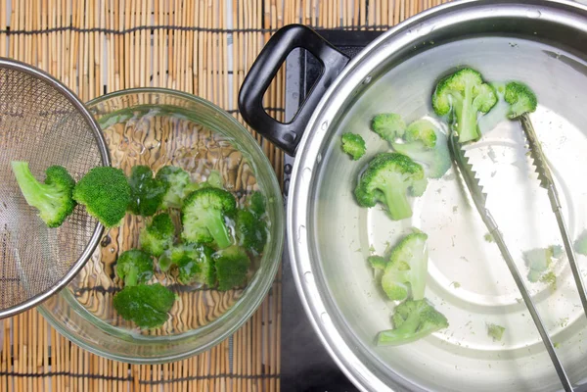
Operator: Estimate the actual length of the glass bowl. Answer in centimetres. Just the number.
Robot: 20.6
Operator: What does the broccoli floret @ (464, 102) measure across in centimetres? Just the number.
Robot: 4.8
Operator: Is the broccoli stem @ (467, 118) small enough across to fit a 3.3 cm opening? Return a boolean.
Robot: True
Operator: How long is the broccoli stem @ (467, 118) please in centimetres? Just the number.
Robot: 4.2
